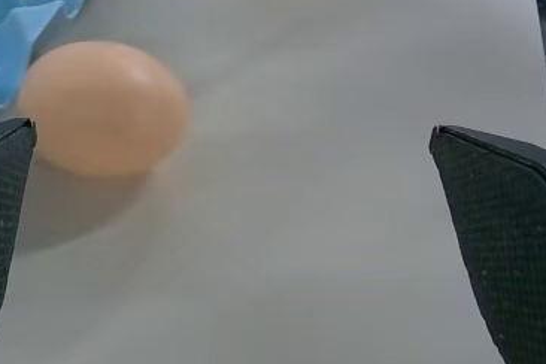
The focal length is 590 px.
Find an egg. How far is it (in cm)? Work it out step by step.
Pixel: (106, 106)
Edges: (20, 108), (187, 108)
Apparent span = 187 - 20 = 167 px
Real span ~ 4.8 cm
Depth = focal length * real span / apparent span = 590 * 4.8 / 167 = 17.0 cm
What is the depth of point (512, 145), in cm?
8.5
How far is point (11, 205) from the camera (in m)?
0.090
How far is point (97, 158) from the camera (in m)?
0.168
